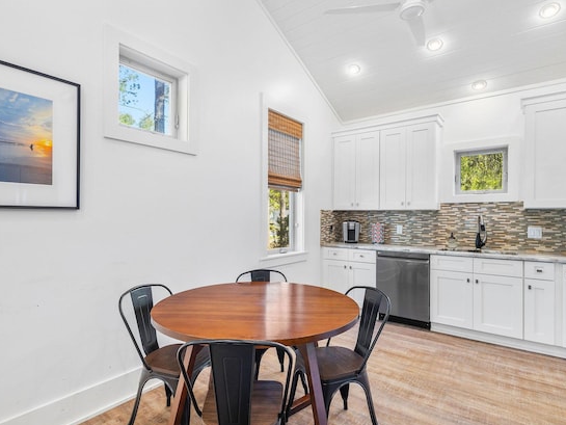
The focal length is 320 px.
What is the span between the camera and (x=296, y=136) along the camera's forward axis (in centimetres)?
408

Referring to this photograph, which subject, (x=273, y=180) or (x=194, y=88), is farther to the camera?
(x=273, y=180)

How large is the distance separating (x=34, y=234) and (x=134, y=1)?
1749mm

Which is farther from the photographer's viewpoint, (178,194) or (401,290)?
(401,290)

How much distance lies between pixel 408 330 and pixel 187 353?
2901 mm

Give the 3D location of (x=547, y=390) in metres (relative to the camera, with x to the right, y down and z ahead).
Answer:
(2.02, 1.35, 2.43)

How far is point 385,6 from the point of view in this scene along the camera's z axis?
2401mm

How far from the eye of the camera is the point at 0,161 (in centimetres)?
176

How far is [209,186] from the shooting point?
2.89 m

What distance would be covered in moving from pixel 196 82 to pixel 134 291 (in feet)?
5.88

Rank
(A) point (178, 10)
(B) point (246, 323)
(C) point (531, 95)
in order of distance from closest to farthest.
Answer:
(B) point (246, 323) < (A) point (178, 10) < (C) point (531, 95)

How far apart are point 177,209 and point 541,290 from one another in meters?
3.43

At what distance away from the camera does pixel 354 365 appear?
1821 millimetres

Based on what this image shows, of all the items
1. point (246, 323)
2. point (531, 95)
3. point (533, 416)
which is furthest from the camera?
point (531, 95)

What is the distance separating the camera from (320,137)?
4494 millimetres

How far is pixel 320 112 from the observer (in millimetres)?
4478

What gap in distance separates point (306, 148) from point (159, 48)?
2.18m

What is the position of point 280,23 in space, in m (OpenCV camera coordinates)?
(-0.02, -2.14, 3.64)

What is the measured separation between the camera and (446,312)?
3.56 m

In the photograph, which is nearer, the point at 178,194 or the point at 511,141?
the point at 178,194

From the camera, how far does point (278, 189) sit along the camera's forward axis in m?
3.91

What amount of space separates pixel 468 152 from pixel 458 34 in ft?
4.54

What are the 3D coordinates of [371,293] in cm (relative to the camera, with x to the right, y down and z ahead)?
(57, 52, 206)
